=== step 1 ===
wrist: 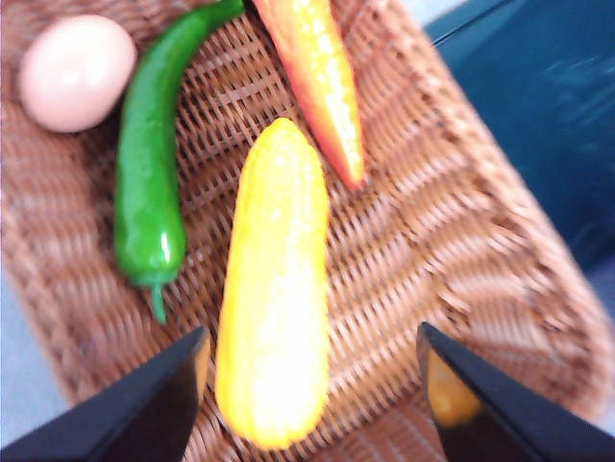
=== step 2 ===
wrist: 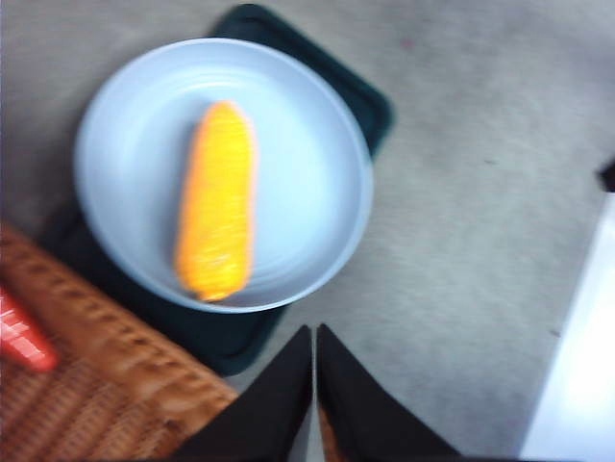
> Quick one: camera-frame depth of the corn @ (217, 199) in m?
0.282
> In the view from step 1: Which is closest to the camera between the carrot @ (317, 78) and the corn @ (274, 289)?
corn
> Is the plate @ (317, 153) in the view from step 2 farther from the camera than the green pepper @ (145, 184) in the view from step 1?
Yes
